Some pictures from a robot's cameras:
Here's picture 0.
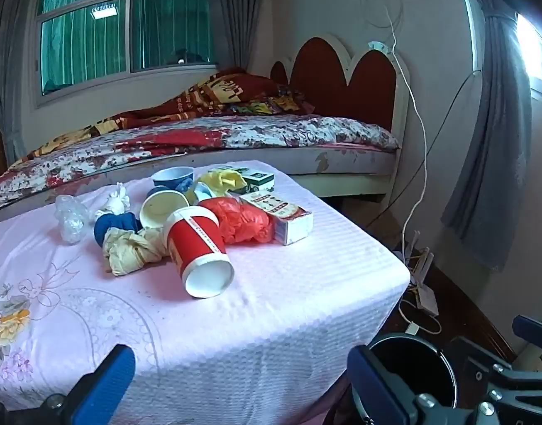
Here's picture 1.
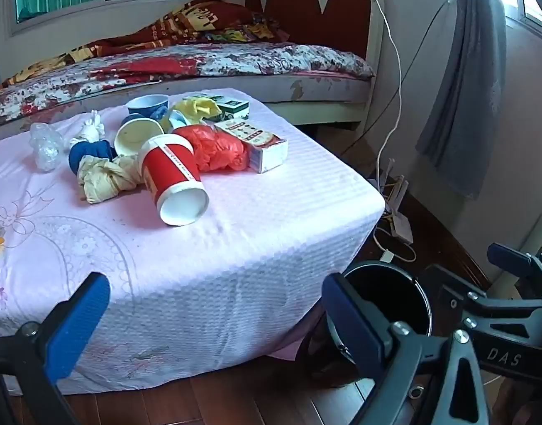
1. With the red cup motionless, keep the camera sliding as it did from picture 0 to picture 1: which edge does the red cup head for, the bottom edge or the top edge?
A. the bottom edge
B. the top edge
B
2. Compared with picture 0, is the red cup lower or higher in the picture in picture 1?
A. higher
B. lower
A
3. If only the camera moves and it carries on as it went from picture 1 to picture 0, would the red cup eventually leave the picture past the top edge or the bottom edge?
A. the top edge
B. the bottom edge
B
